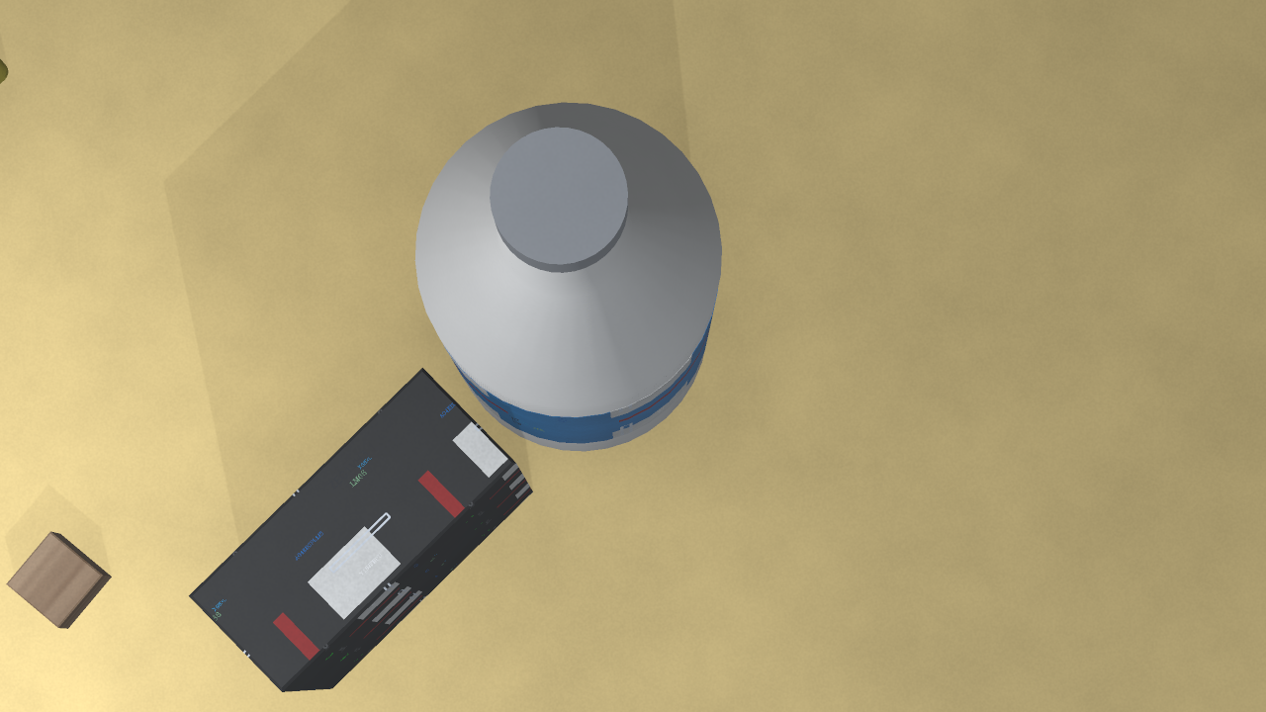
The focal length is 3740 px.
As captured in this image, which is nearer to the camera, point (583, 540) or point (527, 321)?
point (527, 321)

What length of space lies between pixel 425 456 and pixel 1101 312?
0.832 feet

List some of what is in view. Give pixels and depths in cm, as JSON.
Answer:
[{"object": "bottle", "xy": [571, 273], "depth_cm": 83.4}]

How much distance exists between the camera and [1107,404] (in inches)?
43.60

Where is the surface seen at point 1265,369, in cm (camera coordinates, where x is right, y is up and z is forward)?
(18.8, -0.4, 110.8)

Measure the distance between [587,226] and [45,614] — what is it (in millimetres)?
334

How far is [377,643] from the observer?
1.095 m

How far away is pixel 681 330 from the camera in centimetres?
91.4

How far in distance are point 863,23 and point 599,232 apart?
326mm

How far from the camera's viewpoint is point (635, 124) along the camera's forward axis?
36.30 inches

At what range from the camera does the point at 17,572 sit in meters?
1.084

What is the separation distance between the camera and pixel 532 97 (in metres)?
1.115

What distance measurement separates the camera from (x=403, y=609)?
3.491 feet

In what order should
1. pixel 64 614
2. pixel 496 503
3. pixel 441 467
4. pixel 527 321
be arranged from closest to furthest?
pixel 527 321 → pixel 441 467 → pixel 496 503 → pixel 64 614

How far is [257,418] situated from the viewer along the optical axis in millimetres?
1107

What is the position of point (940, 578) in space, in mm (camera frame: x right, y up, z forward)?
(91, -66, 1103)

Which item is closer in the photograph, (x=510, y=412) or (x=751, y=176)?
(x=510, y=412)

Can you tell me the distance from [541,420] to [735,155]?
0.526 ft
